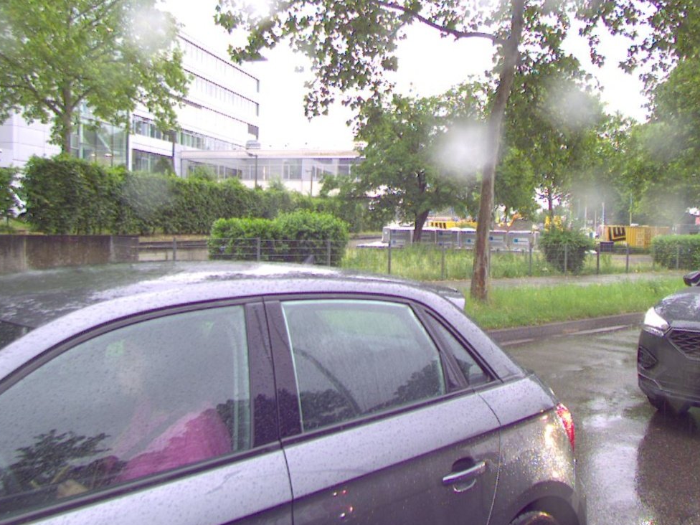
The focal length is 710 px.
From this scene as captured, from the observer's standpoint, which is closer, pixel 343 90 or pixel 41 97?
pixel 343 90

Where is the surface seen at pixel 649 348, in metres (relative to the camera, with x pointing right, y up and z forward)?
(2.49, -0.69, 5.97)

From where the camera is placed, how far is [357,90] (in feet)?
53.4

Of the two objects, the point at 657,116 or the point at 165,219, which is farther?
the point at 657,116

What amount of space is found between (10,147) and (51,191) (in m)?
38.6

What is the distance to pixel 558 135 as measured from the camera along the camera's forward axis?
15542 millimetres

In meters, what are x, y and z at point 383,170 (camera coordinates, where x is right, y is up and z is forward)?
(1.52, 4.11, 32.74)

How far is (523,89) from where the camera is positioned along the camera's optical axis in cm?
1541

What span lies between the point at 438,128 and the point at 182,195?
1674 cm

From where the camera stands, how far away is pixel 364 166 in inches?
1398

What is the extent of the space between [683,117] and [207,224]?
16706mm

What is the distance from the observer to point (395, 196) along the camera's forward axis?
33.2 metres

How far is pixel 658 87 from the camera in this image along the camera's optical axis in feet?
79.1

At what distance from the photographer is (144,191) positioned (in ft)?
69.1

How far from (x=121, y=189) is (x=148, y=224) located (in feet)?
6.16

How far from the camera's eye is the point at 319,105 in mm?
14148

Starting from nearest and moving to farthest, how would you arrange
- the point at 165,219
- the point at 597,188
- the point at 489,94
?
1. the point at 489,94
2. the point at 165,219
3. the point at 597,188

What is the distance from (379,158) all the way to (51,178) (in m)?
18.1

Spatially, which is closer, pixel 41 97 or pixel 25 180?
pixel 25 180

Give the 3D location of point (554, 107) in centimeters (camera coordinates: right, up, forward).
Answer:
(517, 380, 1795)

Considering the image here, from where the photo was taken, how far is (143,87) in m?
33.1

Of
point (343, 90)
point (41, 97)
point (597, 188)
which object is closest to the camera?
point (343, 90)

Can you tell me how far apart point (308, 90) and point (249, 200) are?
52.4 feet
